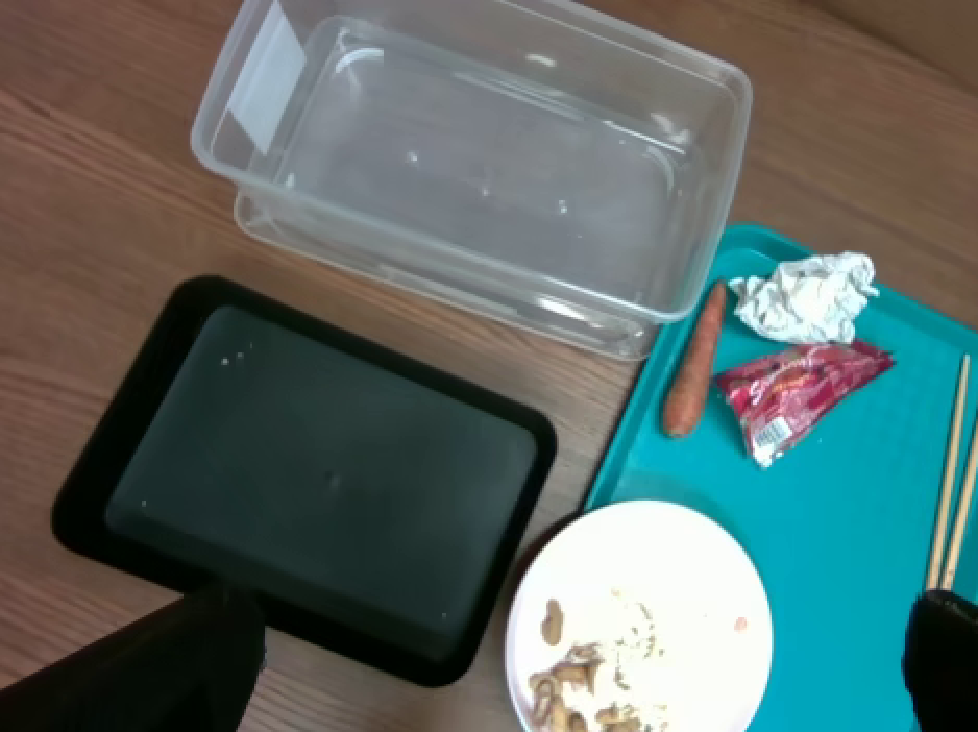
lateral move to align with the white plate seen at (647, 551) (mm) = 43 to the right
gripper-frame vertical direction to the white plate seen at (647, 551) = down
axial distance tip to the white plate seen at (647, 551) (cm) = 30.6
